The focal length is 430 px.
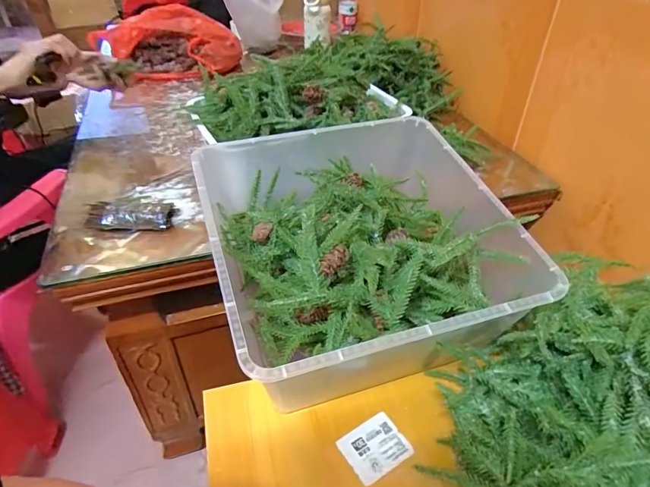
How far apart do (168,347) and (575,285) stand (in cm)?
58.9

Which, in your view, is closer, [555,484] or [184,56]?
[555,484]

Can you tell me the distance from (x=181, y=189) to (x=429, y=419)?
1.649 feet

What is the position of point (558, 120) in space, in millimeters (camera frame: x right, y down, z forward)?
(398, -210, 740)

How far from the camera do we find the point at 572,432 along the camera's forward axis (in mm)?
338

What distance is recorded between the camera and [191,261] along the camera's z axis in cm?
58.2

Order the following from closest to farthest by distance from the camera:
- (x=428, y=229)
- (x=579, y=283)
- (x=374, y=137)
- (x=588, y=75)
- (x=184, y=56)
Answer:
(x=579, y=283)
(x=428, y=229)
(x=374, y=137)
(x=588, y=75)
(x=184, y=56)

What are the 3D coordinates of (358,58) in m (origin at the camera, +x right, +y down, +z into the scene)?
(0.077, -0.430, 1.007)

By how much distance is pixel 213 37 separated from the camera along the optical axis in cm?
124.8

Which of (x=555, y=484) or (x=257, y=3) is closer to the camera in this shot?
(x=555, y=484)

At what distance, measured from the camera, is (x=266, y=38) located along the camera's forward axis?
141.5 centimetres

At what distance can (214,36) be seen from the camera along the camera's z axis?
4.118 ft

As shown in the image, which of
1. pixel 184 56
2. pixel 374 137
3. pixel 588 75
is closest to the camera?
pixel 374 137

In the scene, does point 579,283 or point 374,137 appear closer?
point 579,283

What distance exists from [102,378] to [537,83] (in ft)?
4.054

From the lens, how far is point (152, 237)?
0.613 metres

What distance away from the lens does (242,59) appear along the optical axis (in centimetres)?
124.6

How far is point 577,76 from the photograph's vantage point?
0.689 meters

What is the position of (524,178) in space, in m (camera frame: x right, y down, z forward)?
(0.349, -0.114, 0.762)

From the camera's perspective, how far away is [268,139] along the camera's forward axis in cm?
52.6

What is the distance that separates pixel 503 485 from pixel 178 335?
0.520 meters

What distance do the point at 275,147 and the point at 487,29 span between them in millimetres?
1046

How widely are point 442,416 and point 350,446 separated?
0.336 ft
